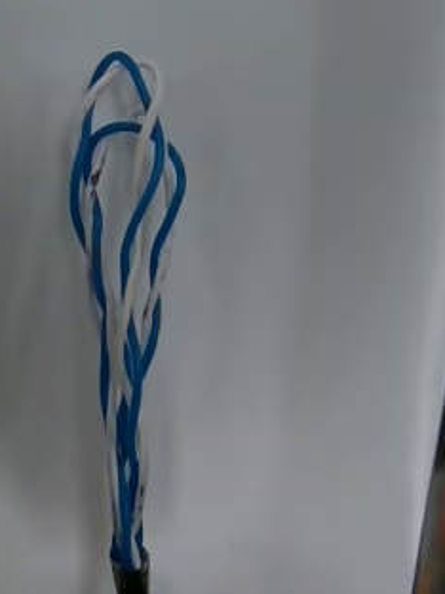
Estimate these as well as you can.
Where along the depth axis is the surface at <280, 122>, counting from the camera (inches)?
3.8 in, roughly.

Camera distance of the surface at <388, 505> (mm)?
It's 124 mm away.

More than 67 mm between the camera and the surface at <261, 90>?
Yes.

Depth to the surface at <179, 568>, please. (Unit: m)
Around 0.123 m.

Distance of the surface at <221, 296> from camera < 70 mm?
No.

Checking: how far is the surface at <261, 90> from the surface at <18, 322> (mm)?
Somewhere around 45 mm.

